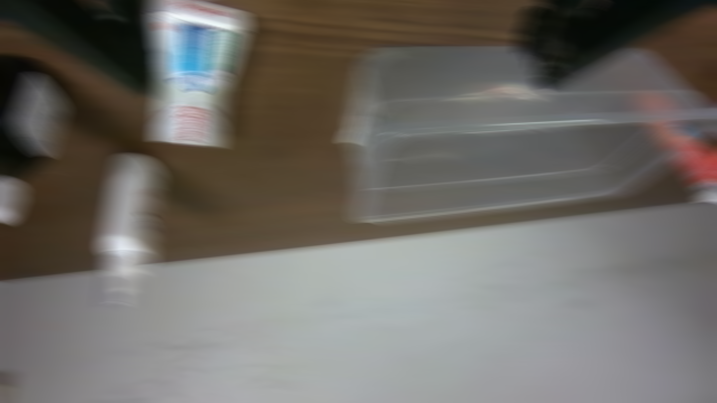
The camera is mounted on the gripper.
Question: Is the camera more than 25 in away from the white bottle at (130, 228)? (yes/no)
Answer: No.

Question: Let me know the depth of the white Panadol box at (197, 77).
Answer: 9.7 in.

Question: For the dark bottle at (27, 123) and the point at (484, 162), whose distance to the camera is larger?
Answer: The point at (484, 162).

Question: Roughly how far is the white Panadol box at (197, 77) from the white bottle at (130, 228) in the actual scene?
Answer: 5.8 in.

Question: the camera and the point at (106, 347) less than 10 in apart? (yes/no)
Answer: No.

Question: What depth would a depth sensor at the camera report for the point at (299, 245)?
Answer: 23.9 in.

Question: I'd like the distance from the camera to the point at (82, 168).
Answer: 13.7 in.

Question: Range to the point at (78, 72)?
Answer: 10.3 in.

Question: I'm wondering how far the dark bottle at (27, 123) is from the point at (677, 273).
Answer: 39.5 in.

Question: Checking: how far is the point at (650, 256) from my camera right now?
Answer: 29.0 in.

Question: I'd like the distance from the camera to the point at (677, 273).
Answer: 28.6 in.

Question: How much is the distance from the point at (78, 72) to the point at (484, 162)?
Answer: 14.5 in.

